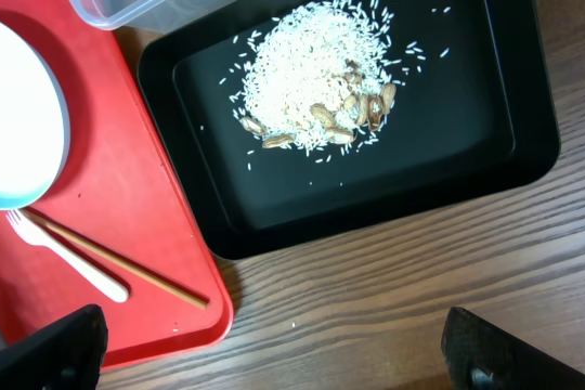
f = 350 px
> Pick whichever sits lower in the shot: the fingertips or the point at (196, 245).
The fingertips.
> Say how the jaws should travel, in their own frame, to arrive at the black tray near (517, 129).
Right by 183 mm, up by 6 mm and forward by 190 mm.
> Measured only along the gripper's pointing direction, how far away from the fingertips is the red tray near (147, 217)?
Roughly 235 mm.
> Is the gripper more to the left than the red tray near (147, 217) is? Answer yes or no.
No.
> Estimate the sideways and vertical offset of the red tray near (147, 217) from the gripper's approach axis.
Left by 127 mm and down by 95 mm.
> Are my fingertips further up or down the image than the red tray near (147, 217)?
Down.
